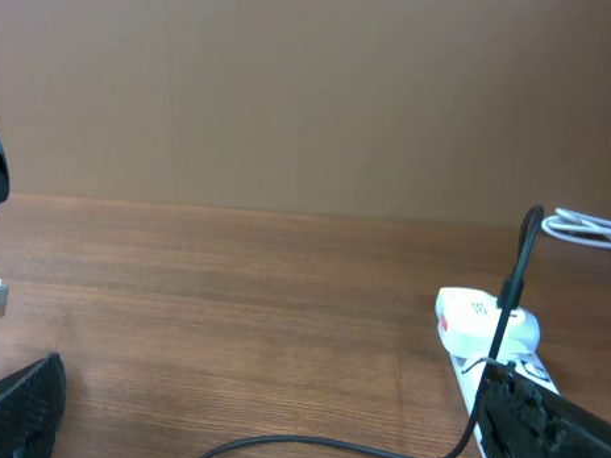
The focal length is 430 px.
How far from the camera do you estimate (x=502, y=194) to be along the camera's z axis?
61.5 centimetres

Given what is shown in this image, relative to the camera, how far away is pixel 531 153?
58.7 centimetres

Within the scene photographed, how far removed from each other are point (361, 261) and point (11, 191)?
56.6 centimetres

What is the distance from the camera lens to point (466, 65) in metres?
0.542

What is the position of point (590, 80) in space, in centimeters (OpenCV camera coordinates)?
(34.7, -18.1, 54.5)

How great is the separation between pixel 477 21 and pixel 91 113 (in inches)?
20.55

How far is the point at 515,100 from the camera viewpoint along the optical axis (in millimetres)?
558

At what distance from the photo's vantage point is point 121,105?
1.908 ft

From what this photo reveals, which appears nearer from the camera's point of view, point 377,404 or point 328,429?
point 328,429

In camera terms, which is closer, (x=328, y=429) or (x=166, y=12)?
(x=328, y=429)

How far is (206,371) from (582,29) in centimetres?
56.3

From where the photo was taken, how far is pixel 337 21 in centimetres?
52.5

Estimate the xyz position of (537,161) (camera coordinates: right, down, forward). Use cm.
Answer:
(30.9, -9.1, 59.1)

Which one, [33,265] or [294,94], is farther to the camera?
[294,94]

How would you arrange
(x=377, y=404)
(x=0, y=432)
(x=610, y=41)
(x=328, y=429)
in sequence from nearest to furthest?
(x=0, y=432), (x=328, y=429), (x=377, y=404), (x=610, y=41)

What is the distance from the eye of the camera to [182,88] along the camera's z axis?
56.8 cm

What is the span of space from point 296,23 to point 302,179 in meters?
0.206

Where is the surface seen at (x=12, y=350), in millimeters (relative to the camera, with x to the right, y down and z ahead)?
(-251, 104, 345)

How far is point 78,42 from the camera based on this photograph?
1.794ft

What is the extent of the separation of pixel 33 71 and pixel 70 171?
0.487 ft

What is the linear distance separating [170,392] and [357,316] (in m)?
0.189

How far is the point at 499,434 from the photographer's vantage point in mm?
89

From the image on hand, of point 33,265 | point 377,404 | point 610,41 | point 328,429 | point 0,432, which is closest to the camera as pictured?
point 0,432
